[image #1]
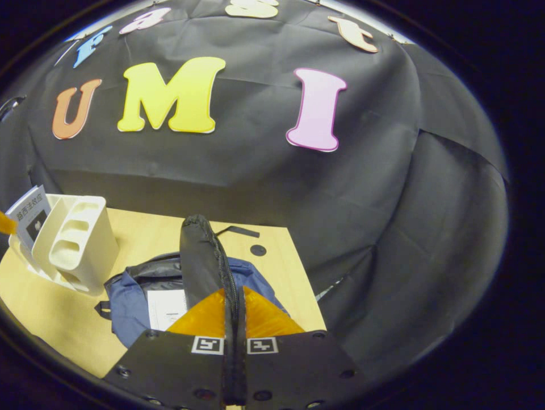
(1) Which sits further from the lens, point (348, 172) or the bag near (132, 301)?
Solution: point (348, 172)
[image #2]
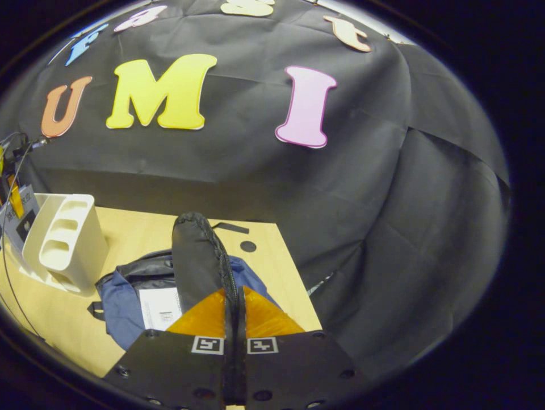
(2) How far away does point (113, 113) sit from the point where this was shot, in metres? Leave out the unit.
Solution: 0.388
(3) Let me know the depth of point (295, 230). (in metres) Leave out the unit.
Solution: 0.768
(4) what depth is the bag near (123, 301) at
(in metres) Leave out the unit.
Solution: 0.257
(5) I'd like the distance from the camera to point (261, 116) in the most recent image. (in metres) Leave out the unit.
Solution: 0.510
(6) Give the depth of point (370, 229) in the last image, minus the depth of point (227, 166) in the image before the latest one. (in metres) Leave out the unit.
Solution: 0.217
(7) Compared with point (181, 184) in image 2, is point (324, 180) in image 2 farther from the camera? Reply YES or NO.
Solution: YES
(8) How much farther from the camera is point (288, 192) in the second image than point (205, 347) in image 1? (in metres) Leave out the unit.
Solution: 0.619
